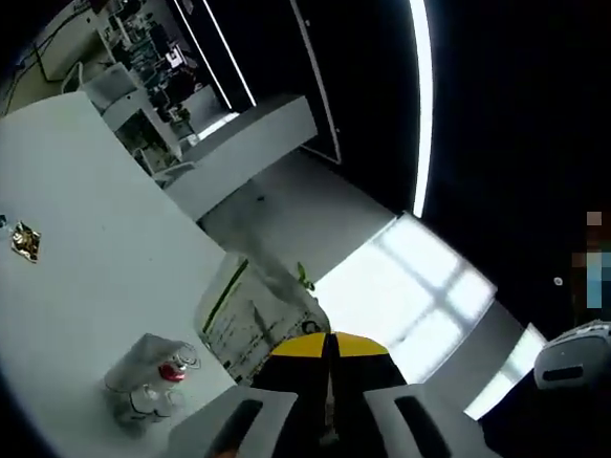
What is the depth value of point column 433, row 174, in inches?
87.9 in or so.
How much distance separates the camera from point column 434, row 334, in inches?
It's roughly 76.3 in from the lens.
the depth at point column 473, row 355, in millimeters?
Point column 473, row 355 sits about 1597 mm away.
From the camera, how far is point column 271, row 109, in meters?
The depth is 2.788 m.
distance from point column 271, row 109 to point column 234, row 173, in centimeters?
Straight line: 105.3 cm.
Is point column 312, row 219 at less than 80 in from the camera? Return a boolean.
false
